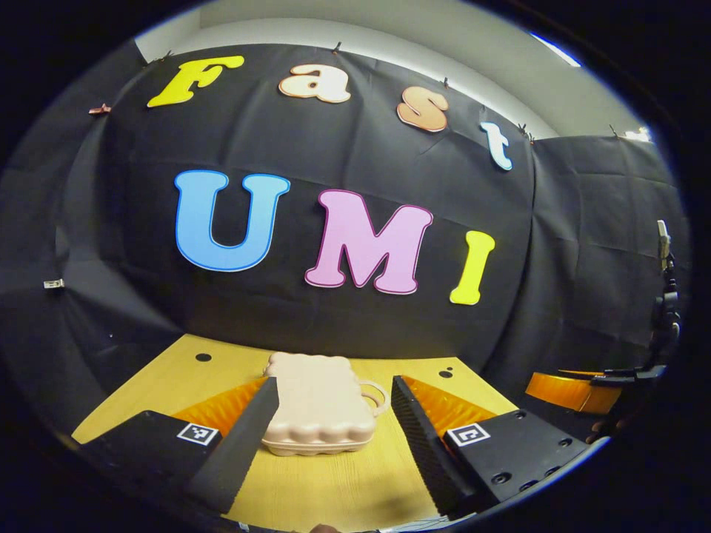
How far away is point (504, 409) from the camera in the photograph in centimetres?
49.8

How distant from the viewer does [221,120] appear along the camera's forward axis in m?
0.53

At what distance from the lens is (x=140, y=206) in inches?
19.45

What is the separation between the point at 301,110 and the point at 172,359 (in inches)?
39.00

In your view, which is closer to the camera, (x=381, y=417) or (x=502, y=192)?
(x=381, y=417)

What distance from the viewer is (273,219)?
0.63 metres

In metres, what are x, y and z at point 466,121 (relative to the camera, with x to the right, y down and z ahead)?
(0.489, -0.698, 0.752)

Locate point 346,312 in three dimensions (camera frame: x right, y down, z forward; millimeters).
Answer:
(-28, 166, 745)

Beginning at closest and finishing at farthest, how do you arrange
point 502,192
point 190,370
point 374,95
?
1. point 190,370
2. point 374,95
3. point 502,192

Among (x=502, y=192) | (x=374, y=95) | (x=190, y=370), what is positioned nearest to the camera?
(x=190, y=370)

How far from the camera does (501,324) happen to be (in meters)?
0.92

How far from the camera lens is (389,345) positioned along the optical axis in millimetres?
821

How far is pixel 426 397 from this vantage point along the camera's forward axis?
109 mm

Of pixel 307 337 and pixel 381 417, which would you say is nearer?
pixel 381 417

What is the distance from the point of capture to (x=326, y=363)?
1.837 ft

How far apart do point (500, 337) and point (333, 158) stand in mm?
1111

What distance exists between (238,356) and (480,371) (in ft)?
3.62

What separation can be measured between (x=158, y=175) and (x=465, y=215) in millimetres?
1066

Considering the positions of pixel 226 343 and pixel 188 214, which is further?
pixel 226 343

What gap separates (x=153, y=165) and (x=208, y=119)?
0.25m

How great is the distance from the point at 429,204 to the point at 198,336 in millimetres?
985

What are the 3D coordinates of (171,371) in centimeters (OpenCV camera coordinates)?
(-52.0, 34.3, 46.3)

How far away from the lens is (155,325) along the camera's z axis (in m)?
0.60
